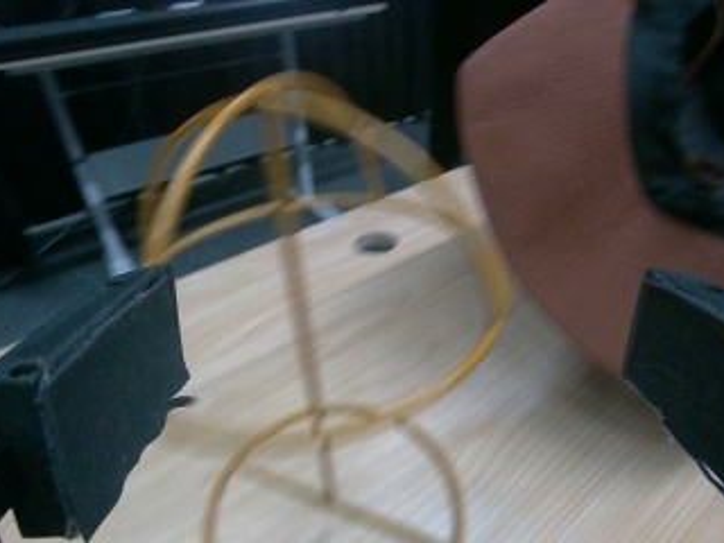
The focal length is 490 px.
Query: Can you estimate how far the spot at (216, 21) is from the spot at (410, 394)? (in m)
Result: 1.04 metres
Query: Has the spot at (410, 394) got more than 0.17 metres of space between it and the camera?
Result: Yes
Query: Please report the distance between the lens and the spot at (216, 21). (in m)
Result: 1.10 metres
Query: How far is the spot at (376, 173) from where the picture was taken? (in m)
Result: 2.21 metres
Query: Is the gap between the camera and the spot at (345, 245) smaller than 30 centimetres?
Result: No
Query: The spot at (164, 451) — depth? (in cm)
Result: 35 centimetres
